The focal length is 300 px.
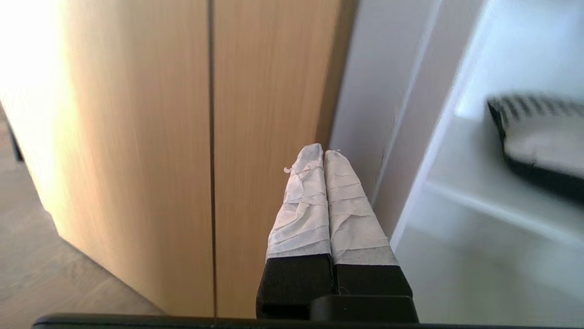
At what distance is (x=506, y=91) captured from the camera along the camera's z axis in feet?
2.369

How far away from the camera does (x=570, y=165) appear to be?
1.603 feet

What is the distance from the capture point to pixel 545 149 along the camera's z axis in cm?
49.9

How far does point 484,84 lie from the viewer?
73.9 centimetres

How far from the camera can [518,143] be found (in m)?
0.521

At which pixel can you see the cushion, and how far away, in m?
[538,137], 0.505 m
